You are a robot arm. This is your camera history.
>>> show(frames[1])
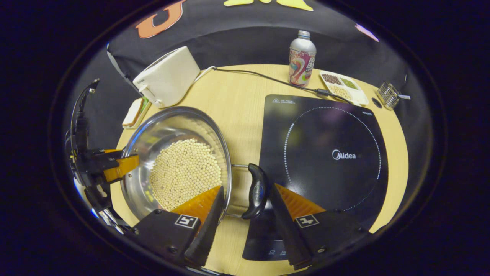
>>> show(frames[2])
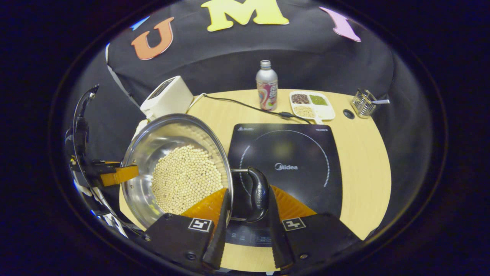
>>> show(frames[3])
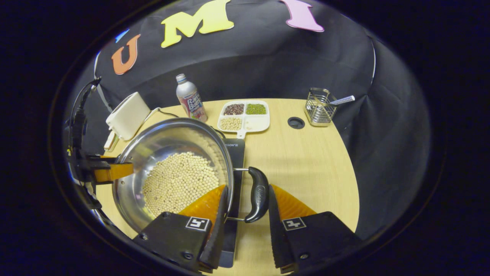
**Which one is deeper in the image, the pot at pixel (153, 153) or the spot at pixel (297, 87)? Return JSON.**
{"answer": "spot at pixel (297, 87)"}

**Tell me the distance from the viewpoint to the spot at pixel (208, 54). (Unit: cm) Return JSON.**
{"answer_cm": 20.9}

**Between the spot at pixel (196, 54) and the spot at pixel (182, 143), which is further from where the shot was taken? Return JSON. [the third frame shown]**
{"answer": "spot at pixel (196, 54)"}

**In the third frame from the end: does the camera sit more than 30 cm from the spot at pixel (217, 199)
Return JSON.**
{"answer": false}

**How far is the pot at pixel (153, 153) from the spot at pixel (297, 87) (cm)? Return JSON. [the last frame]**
{"answer_cm": 35.3}

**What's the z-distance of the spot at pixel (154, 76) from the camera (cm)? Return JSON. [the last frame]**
{"answer_cm": 23.6}

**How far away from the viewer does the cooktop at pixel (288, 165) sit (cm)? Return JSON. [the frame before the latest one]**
{"answer_cm": 22.8}

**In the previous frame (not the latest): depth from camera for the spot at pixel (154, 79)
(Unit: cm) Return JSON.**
{"answer_cm": 49.4}

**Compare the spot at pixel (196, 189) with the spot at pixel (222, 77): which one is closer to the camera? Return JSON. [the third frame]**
{"answer": "spot at pixel (196, 189)"}

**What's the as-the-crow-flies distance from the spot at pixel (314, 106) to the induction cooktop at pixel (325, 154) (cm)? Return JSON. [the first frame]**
{"answer_cm": 11.2}

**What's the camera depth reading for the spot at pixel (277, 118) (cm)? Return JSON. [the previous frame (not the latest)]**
{"answer_cm": 36.3}

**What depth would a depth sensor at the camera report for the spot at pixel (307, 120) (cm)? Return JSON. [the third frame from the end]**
{"answer_cm": 20.3}

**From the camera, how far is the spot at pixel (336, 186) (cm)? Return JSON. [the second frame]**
{"answer_cm": 17.7}

